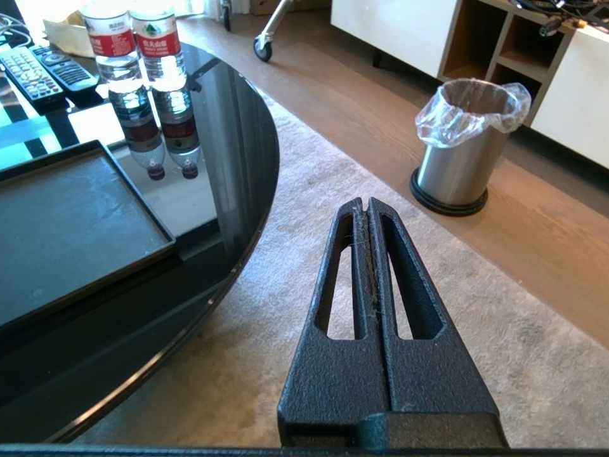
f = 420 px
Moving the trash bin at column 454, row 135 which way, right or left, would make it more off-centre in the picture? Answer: right
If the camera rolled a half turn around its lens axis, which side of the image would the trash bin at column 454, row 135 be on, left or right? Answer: left
